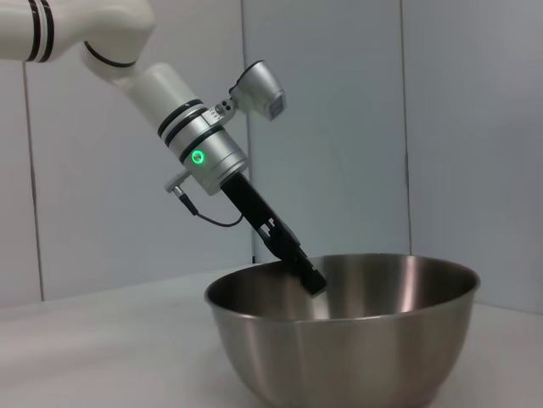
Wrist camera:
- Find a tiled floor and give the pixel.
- Not in this picture
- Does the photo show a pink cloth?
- No
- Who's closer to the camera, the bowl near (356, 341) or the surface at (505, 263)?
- The bowl near (356, 341)
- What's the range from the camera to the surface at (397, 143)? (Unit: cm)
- 74.3 cm
